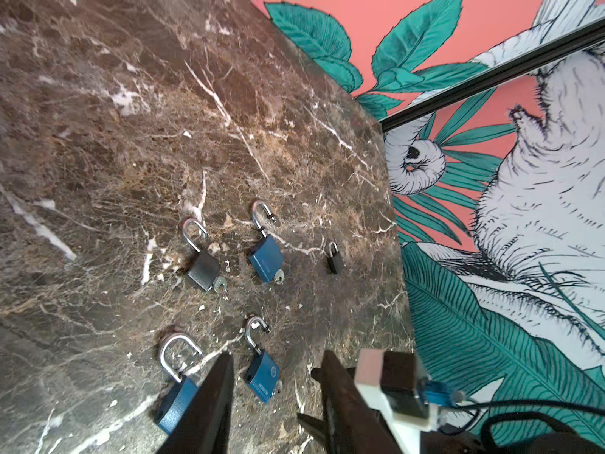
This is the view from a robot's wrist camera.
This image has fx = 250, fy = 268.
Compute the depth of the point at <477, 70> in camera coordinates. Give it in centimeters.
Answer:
70.2
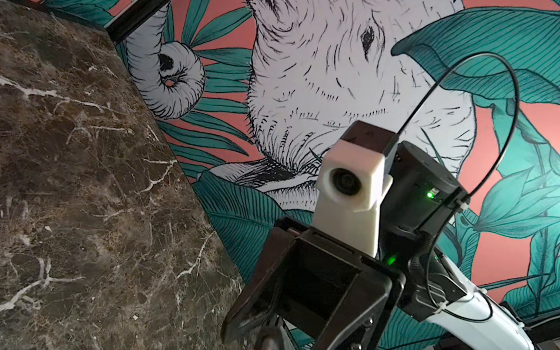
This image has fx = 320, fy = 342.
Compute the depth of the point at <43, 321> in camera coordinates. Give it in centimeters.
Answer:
31.9
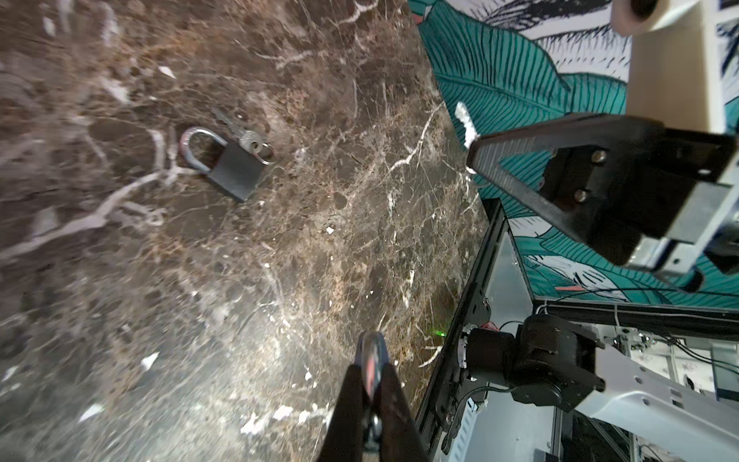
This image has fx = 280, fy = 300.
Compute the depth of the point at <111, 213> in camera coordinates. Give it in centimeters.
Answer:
15.2
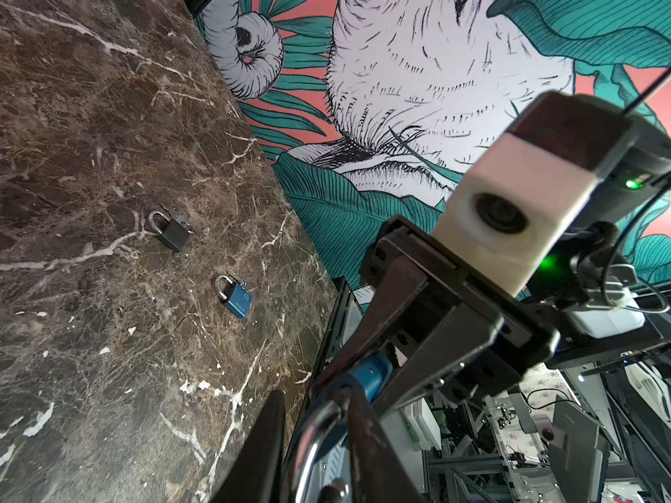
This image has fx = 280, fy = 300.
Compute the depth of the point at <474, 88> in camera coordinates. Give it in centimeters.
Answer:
59.1
